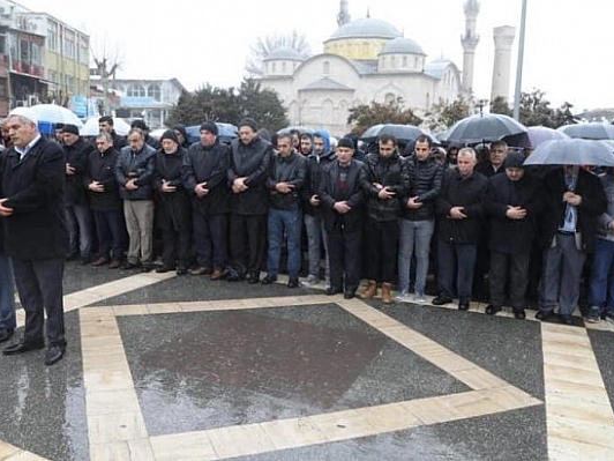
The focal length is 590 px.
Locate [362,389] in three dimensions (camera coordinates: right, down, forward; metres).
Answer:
(0.44, 1.26, 4.72)

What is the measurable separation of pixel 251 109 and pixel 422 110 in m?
22.9

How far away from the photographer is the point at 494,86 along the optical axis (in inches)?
2734

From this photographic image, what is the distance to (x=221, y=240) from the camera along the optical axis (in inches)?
317

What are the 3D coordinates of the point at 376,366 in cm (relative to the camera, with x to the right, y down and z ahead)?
(61, 119, 521)

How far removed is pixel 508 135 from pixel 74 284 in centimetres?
597

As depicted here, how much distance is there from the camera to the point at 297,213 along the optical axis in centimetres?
779

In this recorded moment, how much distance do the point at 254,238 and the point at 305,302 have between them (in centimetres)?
133

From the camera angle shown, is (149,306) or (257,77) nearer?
(149,306)

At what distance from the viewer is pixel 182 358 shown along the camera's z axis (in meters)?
5.21

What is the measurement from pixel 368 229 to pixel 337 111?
6492cm

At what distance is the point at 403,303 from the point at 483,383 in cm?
232

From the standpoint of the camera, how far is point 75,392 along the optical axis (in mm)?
4439

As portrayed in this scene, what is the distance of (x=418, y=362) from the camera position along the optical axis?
5366 millimetres

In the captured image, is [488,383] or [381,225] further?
[381,225]

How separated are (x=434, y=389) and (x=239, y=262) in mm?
3894

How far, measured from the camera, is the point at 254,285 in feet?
25.6

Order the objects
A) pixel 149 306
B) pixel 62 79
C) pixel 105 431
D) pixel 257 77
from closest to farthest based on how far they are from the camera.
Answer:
pixel 105 431, pixel 149 306, pixel 62 79, pixel 257 77

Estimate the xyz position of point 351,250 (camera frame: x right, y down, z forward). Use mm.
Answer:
(549, 244, 7401)

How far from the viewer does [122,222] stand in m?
8.63

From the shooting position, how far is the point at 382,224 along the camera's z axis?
286 inches

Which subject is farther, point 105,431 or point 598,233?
point 598,233

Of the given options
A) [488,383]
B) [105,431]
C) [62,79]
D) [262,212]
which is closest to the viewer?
[105,431]
